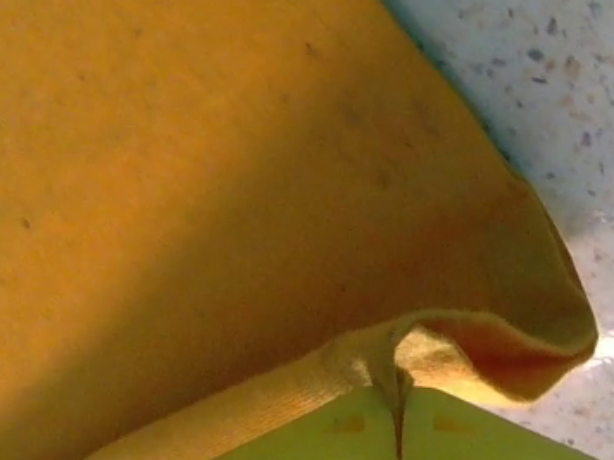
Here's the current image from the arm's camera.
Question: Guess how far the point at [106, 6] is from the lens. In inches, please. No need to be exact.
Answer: About 7 inches

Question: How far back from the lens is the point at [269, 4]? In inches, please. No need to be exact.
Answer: About 6 inches

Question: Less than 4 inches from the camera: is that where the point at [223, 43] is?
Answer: No

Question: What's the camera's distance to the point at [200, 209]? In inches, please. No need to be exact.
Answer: About 7 inches

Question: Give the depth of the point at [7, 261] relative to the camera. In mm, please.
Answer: About 213 millimetres

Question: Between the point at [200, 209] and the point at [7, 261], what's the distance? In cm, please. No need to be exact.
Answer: About 7 centimetres

